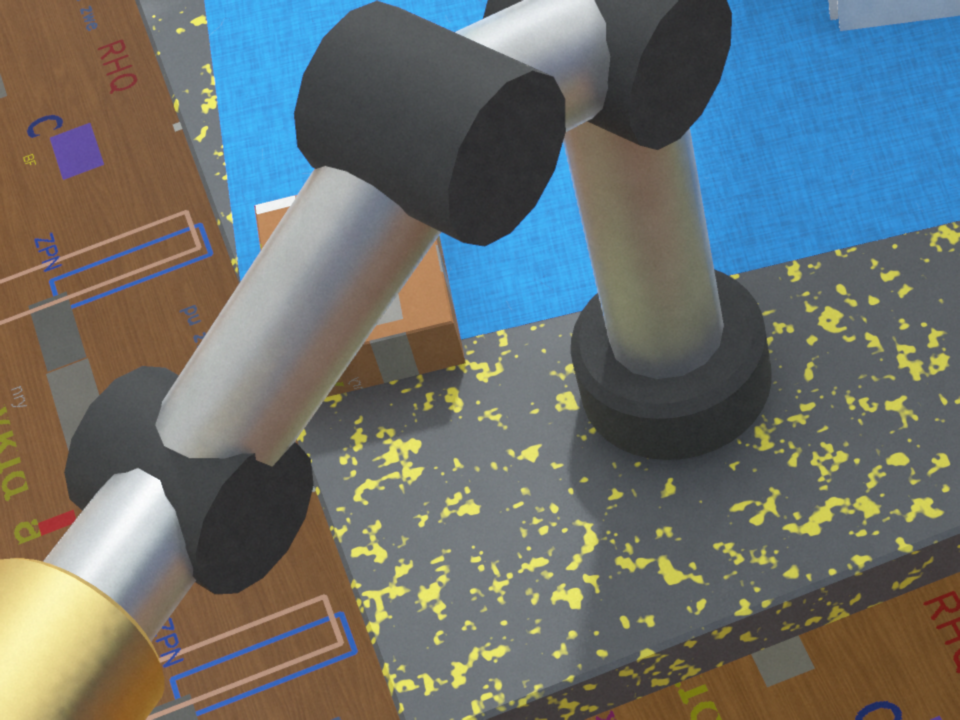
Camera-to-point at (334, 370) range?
32.3 in
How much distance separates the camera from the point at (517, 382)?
40.0 in
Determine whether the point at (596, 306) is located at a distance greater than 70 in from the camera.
No
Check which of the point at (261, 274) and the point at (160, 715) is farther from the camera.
The point at (160, 715)
